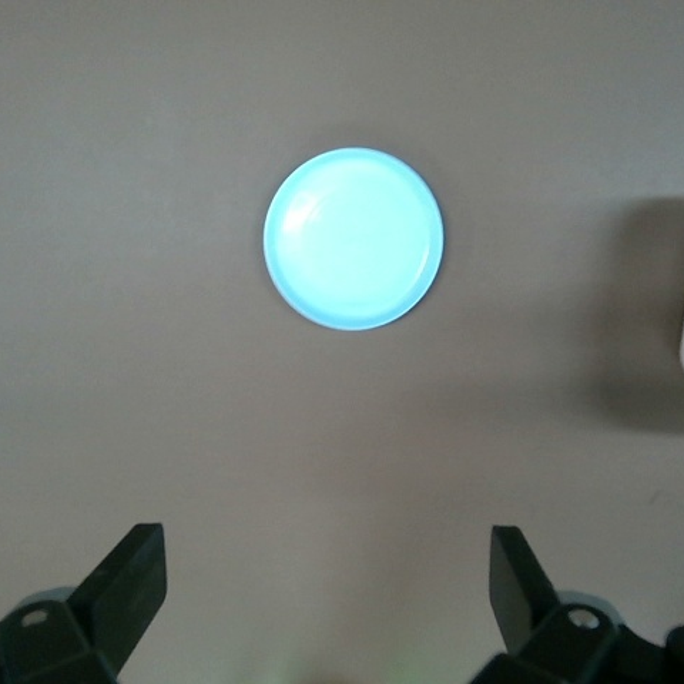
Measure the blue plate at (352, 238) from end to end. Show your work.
Real size ≈ 18.6 cm
Edges: (353, 148), (353, 329)
Apparent size = 329 - 148 = 181 px
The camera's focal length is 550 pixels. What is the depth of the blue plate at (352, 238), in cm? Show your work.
Distance = focal length · real size / apparent size = 550 · 18.6 / 181 = 56.5 cm
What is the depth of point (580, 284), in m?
0.59
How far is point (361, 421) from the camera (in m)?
0.63
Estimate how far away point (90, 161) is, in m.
0.58
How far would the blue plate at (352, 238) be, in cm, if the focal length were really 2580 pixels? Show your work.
Distance = focal length · real size / apparent size = 2580 · 18.6 / 181 = 265.1 cm
